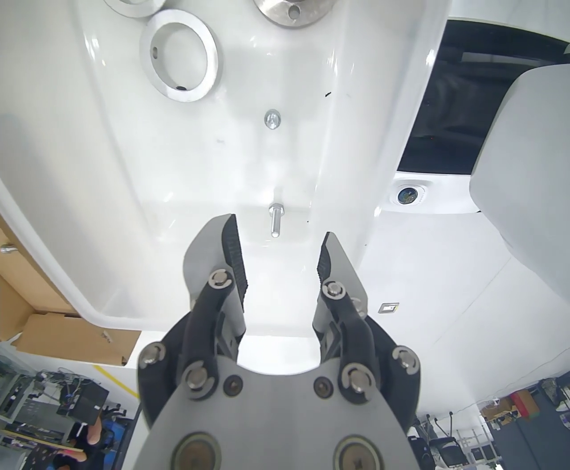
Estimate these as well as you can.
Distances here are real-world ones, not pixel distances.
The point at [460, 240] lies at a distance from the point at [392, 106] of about 131.0 cm.
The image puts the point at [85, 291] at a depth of 15.2 cm.
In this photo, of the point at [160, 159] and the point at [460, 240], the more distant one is the point at [460, 240].
